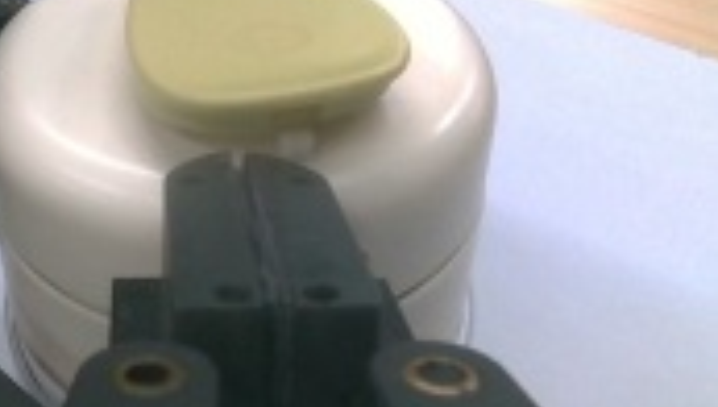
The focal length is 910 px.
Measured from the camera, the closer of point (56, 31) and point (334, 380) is point (334, 380).
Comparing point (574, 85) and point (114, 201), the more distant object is point (574, 85).
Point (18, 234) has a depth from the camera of 10.2cm.
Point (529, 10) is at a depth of 37.8cm.
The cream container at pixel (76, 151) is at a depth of 9.4cm.
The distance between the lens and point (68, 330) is 10.4cm.
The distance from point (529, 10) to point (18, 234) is 30.6cm.
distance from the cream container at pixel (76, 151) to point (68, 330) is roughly 2.3cm
